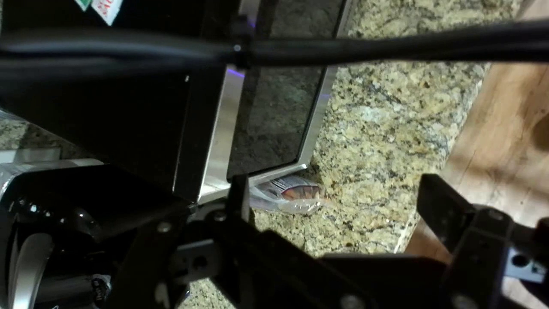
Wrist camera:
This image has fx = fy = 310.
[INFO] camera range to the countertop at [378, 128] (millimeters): 474
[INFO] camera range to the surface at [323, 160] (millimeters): 518
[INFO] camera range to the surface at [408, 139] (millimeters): 456
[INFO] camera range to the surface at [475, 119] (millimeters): 1164
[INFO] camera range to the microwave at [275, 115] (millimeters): 350
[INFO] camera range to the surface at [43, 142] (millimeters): 572
